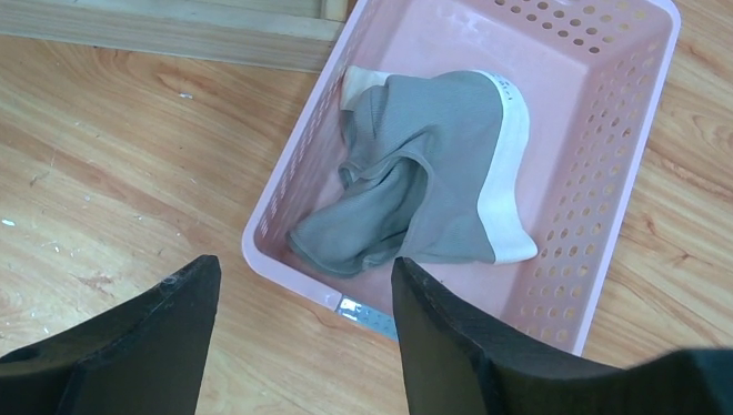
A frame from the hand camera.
The grey underwear seen at (430, 159) vs the pink basket seen at (624, 109), which is nearer the lens?
(A) the pink basket (B) the grey underwear
B
Camera distance of the spot at pixel (489, 245)?
(A) 36.5 cm (B) 79.3 cm
A
Quick one: how much further out is the spot at pixel (292, 102) than the spot at pixel (221, 403)?
(A) 7.4 cm (B) 4.9 cm
B
How distant is the spot at pixel (221, 403) from the pink basket seen at (624, 109)?
(A) 60.6 cm (B) 35.1 cm
B
How far is the spot at pixel (190, 6) from me, looking through this camera?
(A) 8.1 cm (B) 30.8 cm (C) 4.2 cm (D) 15.8 cm
B
Find the distance between the spot at pixel (516, 253) and the camera.
(A) 37.1 cm (B) 17.0 cm
A
Less than 40 cm between the lens and the spot at pixel (134, 231)?
(A) No (B) Yes
B
Calculate the distance from the spot at pixel (516, 253) to the grey underwear seen at (430, 159).
(A) 16.5 cm (B) 11.6 cm (C) 8.2 cm
B
